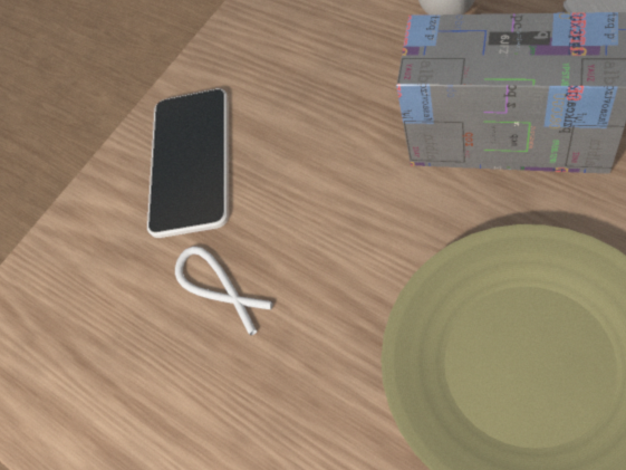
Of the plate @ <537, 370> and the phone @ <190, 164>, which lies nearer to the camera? Should be the plate.
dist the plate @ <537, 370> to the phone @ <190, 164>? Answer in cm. I'd say 35.6 cm.
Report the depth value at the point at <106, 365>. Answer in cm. 55.2 cm or so.
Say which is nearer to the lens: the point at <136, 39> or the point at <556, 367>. The point at <556, 367>.
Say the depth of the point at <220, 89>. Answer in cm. Looks like 65.6 cm.
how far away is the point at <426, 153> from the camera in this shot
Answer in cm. 55.3 cm from the camera.
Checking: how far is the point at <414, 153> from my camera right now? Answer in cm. Approximately 55.7 cm.
